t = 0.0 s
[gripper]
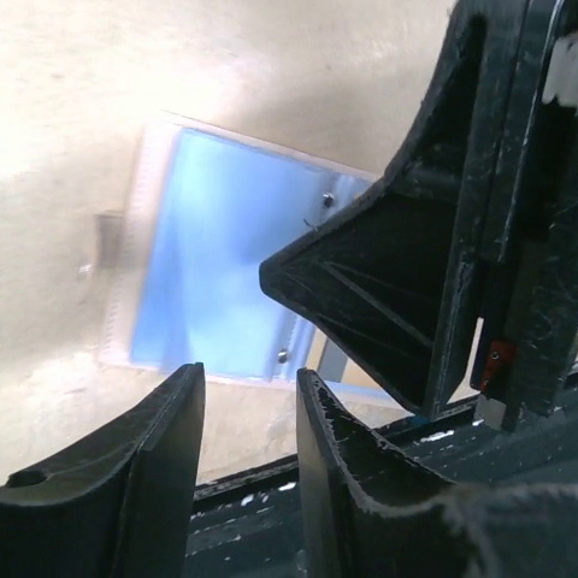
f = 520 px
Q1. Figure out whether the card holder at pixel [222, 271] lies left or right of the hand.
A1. Left

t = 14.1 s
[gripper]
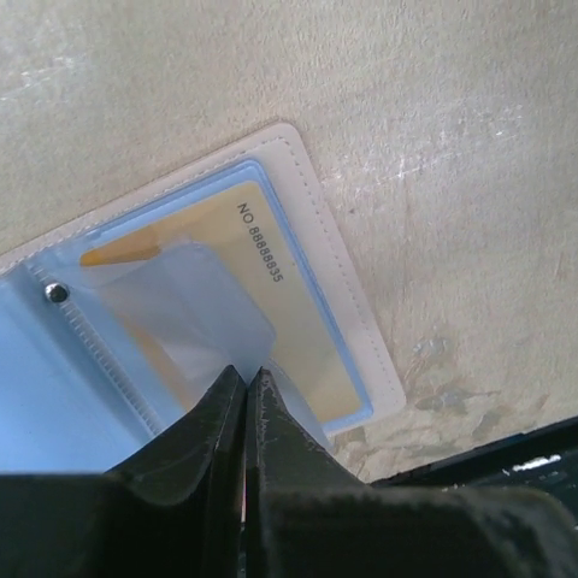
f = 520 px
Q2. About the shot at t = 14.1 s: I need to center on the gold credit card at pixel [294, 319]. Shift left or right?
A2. Right

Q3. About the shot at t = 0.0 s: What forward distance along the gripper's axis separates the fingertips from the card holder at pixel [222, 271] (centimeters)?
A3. ~7 centimeters

